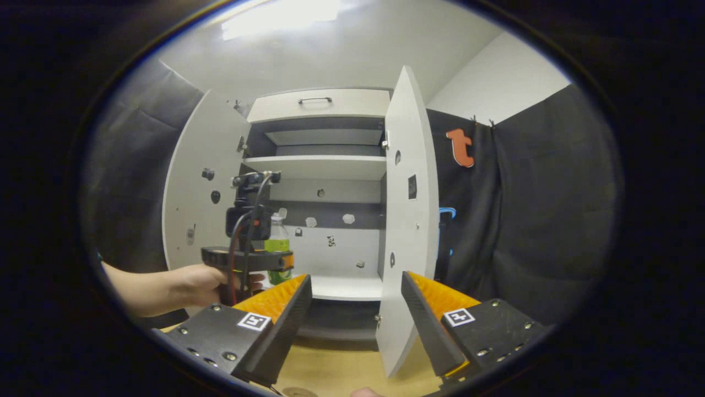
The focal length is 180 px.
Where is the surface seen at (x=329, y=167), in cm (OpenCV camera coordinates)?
(-8.1, -13.7, 59.9)

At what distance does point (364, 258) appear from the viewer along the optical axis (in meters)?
0.75

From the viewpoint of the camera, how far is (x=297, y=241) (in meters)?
0.76

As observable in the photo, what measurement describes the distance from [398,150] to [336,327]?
2.210ft

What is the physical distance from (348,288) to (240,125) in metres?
0.71

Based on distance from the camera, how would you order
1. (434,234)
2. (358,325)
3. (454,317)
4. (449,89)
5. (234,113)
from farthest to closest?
(449,89)
(358,325)
(234,113)
(434,234)
(454,317)

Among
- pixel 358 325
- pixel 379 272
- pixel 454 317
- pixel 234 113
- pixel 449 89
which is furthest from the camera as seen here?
pixel 449 89

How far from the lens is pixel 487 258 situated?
2.784ft

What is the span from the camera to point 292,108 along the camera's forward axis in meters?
0.51

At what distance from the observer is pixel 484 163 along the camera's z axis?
0.89m

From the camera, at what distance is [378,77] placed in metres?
1.63

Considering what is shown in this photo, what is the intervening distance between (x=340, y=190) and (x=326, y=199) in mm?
79

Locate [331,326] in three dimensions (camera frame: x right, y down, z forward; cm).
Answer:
(-7.7, 51.3, 49.3)

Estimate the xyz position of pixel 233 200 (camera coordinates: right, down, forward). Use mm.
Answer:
(-366, -8, 452)

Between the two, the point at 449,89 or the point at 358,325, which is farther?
the point at 449,89

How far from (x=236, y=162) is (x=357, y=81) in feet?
6.78

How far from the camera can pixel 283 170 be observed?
0.62 metres

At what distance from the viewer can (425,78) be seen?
1594 mm

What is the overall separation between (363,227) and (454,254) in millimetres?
584

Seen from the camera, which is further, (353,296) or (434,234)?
(353,296)

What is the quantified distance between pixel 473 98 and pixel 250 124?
1.90m

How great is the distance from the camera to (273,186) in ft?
2.54

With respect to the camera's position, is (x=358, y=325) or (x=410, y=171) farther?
(x=358, y=325)
